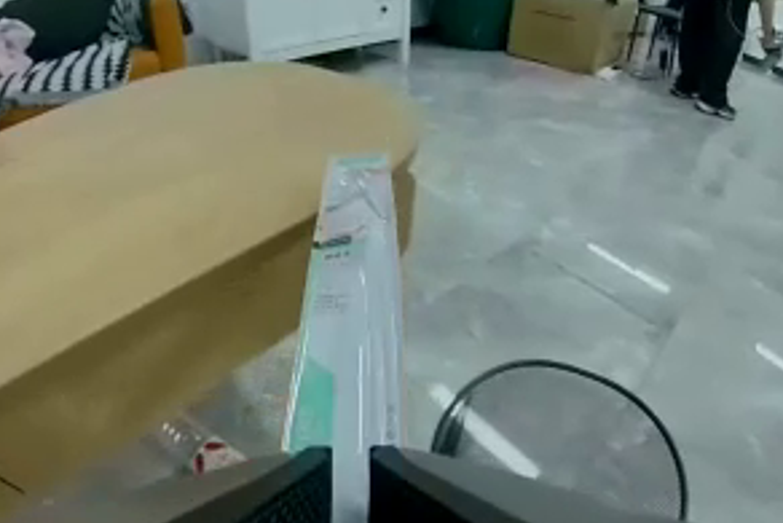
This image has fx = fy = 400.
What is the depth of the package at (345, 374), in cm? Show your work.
Actual size ≈ 3.5 cm
Endpoints: (296, 367), (399, 382)
Size in pixels = √((399 - 296)² + (382 - 367)²) = 104 px
Distance from the camera = focal length × actual size / size in pixels = 400 × 3.5 / 104 = 13.5 cm
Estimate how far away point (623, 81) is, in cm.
201.4
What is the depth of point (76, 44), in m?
1.366
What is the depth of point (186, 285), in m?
0.221
